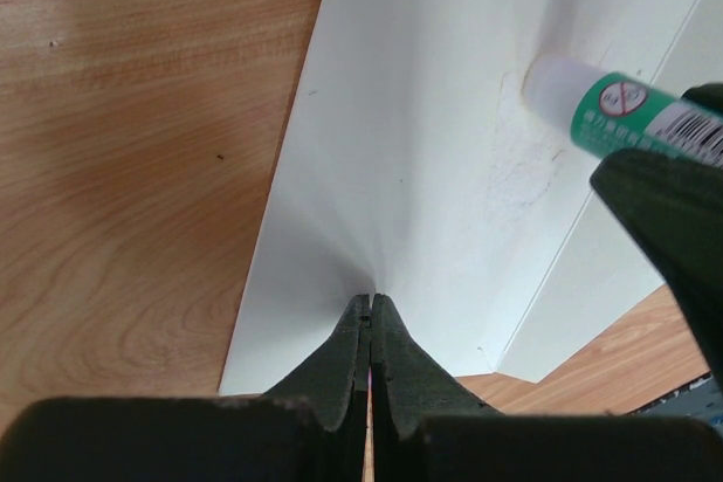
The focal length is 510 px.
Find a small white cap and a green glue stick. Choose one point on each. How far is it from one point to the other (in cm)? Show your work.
Small white cap: at (559, 81), depth ≈ 12.5 cm
Green glue stick: at (618, 115), depth ≈ 11.1 cm
Gap in the image plane ≈ 1.4 cm
Depth gap = 12.5 − 11.1 = 1.4 cm
Straight-line distance = √(gap in the image plane² + depth gap²) = √(1.4² + 1.4²) = 2.0 cm
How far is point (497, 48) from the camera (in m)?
0.125
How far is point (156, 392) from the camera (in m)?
0.138
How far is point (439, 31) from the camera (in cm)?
11.6
